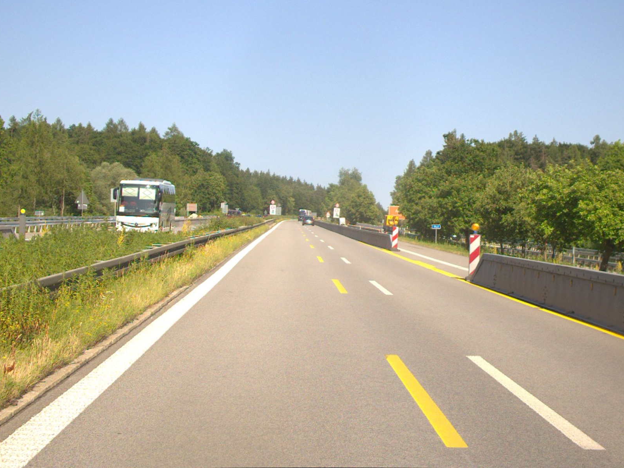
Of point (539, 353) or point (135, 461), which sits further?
point (539, 353)

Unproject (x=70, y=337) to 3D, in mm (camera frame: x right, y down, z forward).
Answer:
(-2470, 1046, 13664)

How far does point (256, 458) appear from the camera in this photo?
28.3 feet

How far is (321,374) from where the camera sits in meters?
13.3

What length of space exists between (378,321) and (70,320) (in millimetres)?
6591

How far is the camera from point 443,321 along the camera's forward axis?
2003cm

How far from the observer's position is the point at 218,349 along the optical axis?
1536cm

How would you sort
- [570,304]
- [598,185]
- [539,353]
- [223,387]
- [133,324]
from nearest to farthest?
1. [223,387]
2. [539,353]
3. [133,324]
4. [570,304]
5. [598,185]

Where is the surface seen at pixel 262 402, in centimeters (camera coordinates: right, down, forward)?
(-41, 140, 1119)

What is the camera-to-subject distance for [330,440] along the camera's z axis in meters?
9.29

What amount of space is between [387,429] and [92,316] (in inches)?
237

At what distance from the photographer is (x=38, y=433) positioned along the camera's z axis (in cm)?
941

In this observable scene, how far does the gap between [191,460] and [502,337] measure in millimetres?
9830

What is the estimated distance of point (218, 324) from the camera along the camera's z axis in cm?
1880

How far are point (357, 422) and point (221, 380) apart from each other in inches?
104

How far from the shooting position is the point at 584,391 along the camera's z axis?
12.2 metres

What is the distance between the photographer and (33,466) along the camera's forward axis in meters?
8.30

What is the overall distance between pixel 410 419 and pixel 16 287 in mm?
4513

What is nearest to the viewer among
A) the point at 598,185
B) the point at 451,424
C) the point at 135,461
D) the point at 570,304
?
the point at 135,461

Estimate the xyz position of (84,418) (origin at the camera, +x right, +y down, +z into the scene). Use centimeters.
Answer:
(-172, 139, 1012)

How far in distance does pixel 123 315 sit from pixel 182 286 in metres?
7.97

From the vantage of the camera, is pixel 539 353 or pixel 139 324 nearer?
pixel 539 353

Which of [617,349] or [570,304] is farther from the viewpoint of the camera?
[570,304]
